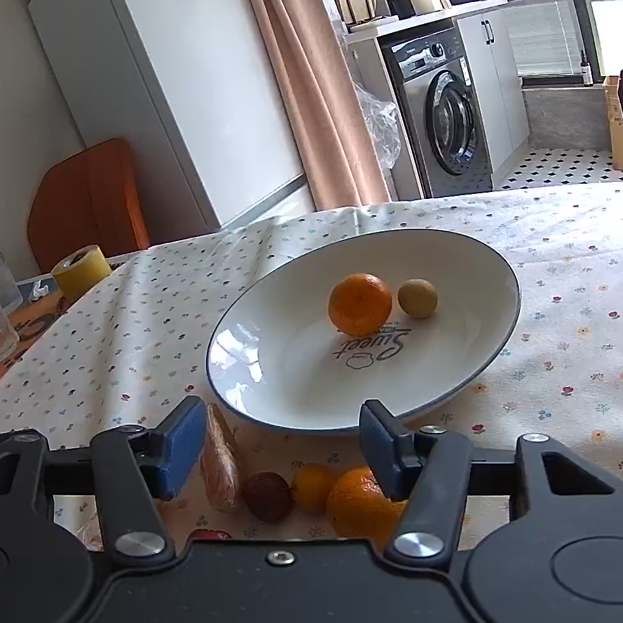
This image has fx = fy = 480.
[request] If I'm facing the camera, should I look to my right or left of the large orange at column 360, row 306 to find the brown round fruit at column 264, row 492? Format: JSON
[reply] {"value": "right"}
[request] If both were identical tools, which would look larger to this wrist camera, the large orange at column 360, row 306 or the yellow tape roll? Format: JSON
[reply] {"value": "the large orange"}
[request] If the camera faces along -z, as in OpenGL, which would have the larger z coordinate, the yellow tape roll or the large orange at column 360, row 306? Format: JSON
[reply] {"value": "the large orange"}
[request] If the gripper ignored the item closer to the image's top edge, which of the brown round fruit at column 264, row 492 or the small yellow fruit at column 416, row 297 would it pick? Format: JSON
[reply] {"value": "the brown round fruit"}
[request] Imagine showing someone this image flipped left-to-right; which object would they see farther left, the yellow tape roll or the large orange at column 360, row 306? Format: JSON
[reply] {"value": "the large orange"}
[request] If a zoomed-in crop is centered on the brown round fruit at column 264, row 492 and I want it on the small yellow fruit at column 416, row 297 instead, which way do I slide the crop, left or right? Format: JSON
[reply] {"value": "right"}
